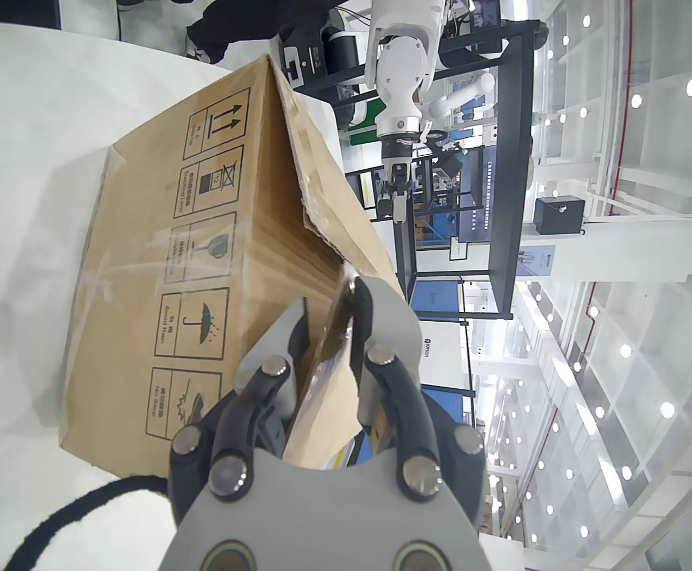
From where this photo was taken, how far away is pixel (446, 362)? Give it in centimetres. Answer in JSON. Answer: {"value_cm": 305.0}
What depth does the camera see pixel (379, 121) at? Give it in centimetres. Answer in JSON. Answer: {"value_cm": 43.7}
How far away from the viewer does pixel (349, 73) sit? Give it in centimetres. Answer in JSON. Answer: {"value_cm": 67.7}
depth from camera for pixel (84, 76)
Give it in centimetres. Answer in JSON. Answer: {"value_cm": 19.0}
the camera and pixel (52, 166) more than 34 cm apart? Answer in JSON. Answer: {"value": false}
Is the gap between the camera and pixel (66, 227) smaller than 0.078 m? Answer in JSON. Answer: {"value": false}
